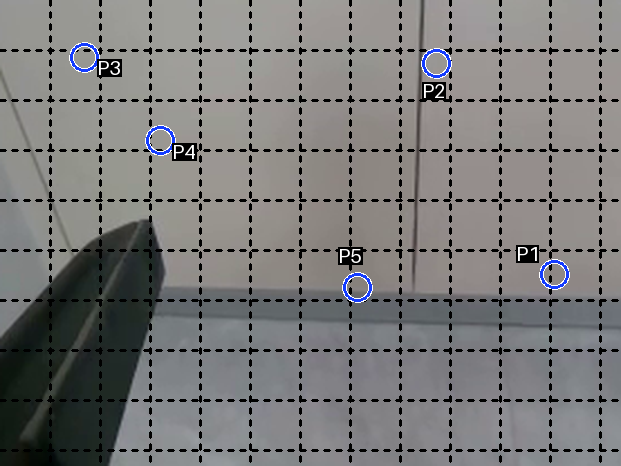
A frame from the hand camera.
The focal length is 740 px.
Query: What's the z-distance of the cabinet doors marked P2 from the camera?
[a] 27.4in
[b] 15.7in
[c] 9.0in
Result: [a] 27.4in
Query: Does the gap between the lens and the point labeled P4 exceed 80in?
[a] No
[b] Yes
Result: [a] No
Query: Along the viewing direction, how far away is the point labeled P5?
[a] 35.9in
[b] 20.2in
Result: [a] 35.9in
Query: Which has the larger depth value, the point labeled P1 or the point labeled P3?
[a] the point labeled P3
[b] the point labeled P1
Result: [b] the point labeled P1
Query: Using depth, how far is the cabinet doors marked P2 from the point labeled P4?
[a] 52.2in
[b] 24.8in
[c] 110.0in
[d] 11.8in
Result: [d] 11.8in
